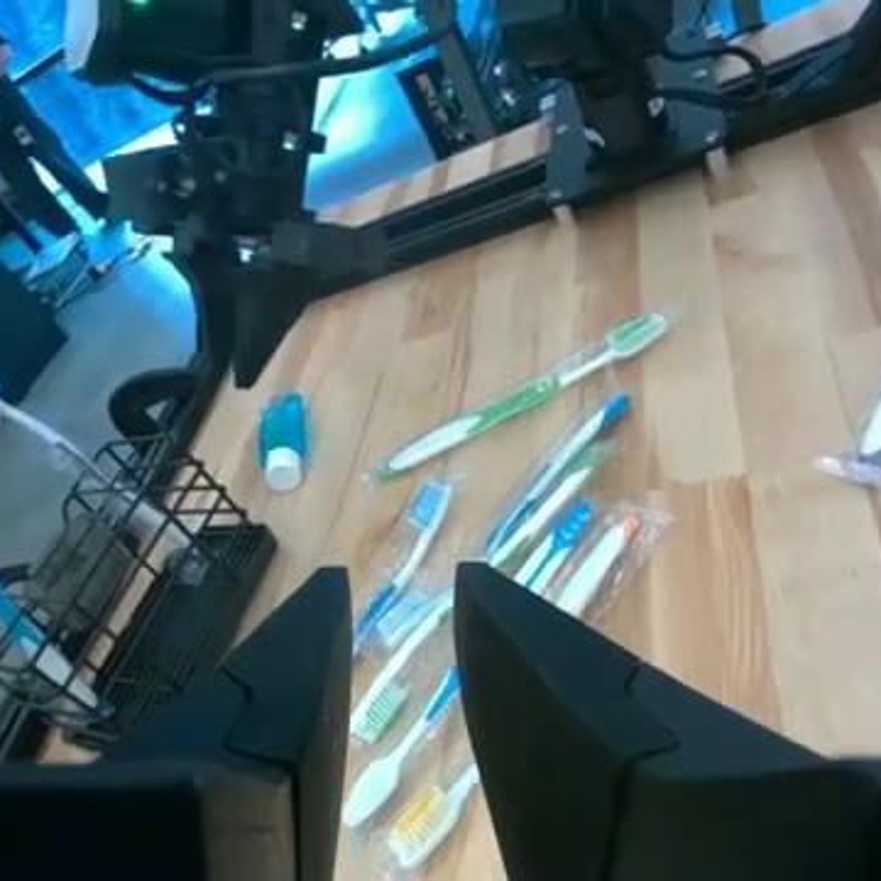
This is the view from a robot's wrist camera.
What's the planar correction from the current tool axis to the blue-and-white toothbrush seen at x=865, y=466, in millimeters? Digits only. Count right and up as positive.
[209, -63]
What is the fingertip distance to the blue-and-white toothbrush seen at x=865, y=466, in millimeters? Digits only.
301
